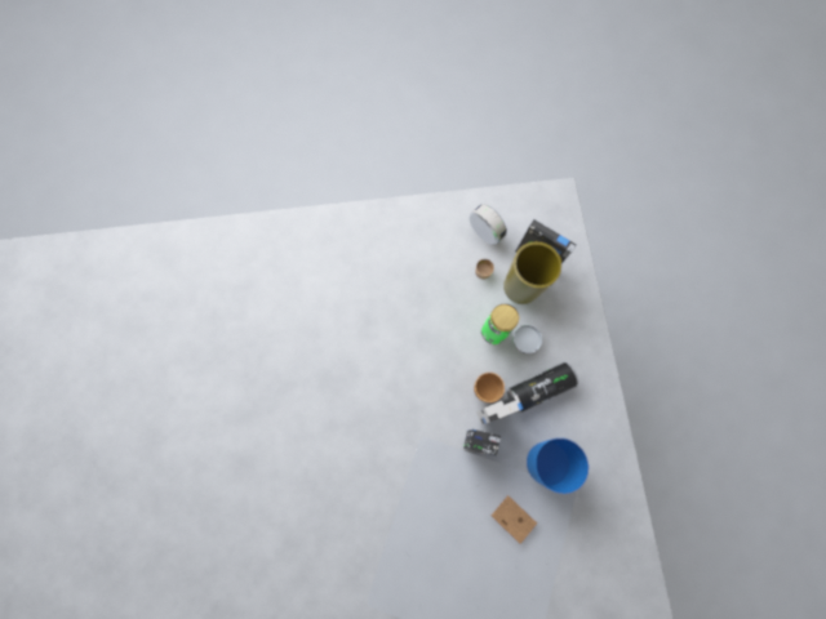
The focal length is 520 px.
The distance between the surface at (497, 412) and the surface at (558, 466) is 20.1 cm.
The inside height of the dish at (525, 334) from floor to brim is 1.5 cm.
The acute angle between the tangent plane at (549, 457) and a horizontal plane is 0°.
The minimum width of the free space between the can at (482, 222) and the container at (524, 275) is 5.8 cm.
